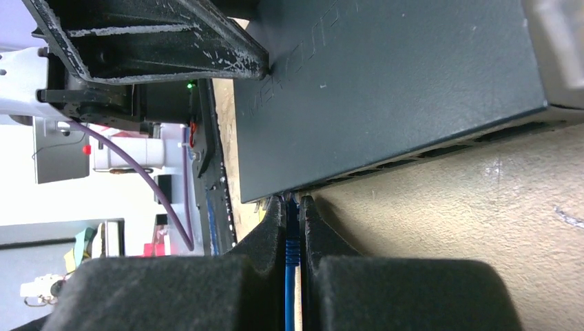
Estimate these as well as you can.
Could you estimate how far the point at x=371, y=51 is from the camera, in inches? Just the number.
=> 3
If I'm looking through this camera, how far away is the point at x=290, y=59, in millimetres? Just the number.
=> 125
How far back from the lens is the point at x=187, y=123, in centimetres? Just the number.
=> 39
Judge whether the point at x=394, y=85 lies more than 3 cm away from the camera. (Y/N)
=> Y
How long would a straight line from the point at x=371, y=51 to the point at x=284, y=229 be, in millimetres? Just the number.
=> 60
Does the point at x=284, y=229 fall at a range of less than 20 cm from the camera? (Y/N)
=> Y
